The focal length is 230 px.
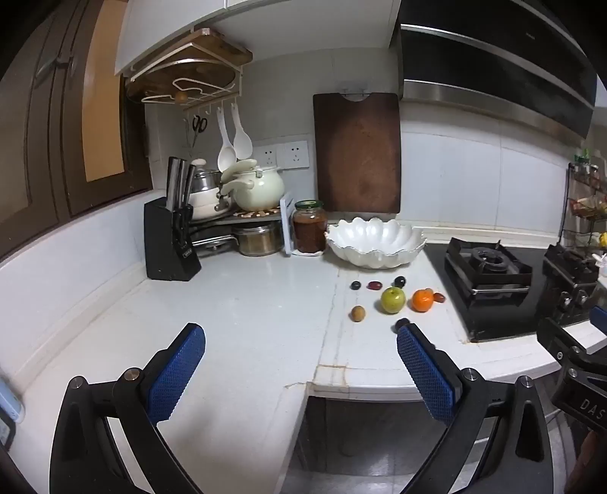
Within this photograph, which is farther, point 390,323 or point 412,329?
point 390,323

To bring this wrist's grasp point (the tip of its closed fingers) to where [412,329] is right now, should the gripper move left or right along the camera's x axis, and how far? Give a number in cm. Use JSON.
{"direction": "right", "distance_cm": 5.3}

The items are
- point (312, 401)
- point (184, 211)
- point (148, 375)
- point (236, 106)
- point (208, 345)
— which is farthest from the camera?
point (236, 106)

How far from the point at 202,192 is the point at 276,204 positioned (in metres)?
0.234

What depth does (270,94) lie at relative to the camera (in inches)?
25.29

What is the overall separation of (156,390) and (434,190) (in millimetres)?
826

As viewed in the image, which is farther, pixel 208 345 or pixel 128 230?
pixel 128 230

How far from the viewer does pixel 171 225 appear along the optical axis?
0.519 m

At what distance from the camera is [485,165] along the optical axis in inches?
22.42

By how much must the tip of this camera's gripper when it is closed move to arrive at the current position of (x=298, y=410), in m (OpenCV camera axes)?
(-0.003, 0.159, 0.122)

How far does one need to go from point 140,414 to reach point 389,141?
76.4 cm

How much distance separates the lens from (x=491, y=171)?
570mm

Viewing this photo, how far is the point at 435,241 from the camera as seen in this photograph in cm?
70.0

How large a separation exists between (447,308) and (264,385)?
1.207 feet

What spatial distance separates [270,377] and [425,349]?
0.276 metres

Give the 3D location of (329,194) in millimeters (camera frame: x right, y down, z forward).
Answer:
(92, -205, 728)

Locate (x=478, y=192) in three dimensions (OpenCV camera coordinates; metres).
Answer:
(0.618, -0.231, 0.618)

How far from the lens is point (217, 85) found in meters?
0.512

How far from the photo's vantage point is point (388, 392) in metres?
0.271

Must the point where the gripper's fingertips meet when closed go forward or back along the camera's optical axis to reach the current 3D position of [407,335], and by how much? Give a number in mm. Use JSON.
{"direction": "back", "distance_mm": 31}

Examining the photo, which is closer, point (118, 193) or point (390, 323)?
point (390, 323)

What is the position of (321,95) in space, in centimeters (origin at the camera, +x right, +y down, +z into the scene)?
(6.3, -50.6, 59.7)

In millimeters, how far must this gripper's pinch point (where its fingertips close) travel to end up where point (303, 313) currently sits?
318

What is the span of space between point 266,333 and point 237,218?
378 millimetres

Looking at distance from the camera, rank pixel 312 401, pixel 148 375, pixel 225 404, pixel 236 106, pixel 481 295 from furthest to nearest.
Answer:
pixel 236 106 > pixel 481 295 > pixel 312 401 > pixel 225 404 > pixel 148 375

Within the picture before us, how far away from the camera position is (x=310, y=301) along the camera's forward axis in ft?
1.554

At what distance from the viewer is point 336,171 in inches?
27.25
